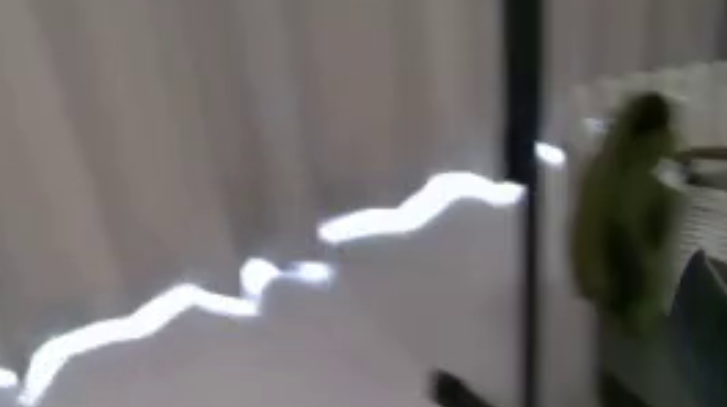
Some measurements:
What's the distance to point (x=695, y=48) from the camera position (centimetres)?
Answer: roughly 214.3 cm
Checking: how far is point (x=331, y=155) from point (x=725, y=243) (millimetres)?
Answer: roughly 905 mm
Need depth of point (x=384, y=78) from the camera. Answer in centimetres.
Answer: roughly 171.1 cm
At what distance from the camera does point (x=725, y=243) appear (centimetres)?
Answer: roughly 92.1 cm
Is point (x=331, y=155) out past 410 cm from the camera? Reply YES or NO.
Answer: NO
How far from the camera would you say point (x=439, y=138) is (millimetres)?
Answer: roughly 1854 mm
